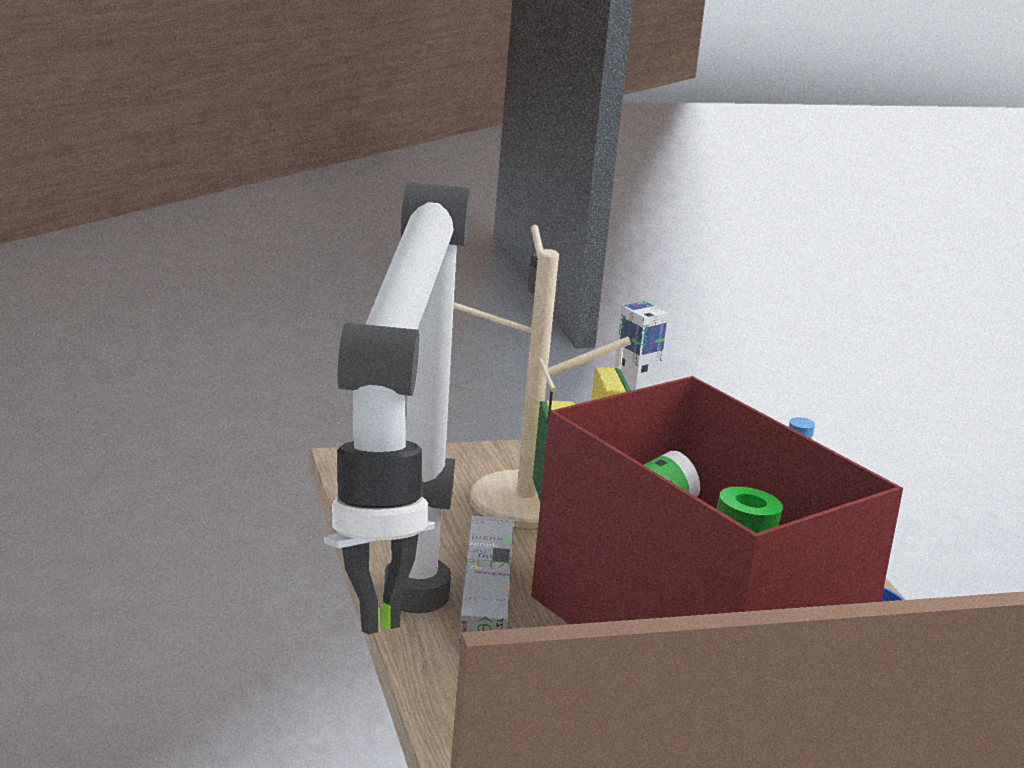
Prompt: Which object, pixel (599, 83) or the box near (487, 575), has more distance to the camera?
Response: pixel (599, 83)

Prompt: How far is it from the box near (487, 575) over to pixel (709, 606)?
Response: 0.28 m

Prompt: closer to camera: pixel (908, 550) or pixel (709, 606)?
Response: pixel (709, 606)

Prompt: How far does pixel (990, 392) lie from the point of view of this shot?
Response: 4.10 m

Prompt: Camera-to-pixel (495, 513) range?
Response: 1.93 m

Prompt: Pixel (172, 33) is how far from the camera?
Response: 4.73 m

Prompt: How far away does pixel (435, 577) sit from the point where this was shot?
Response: 1.74 m

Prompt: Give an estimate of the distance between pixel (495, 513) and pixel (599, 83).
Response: 2.15 m

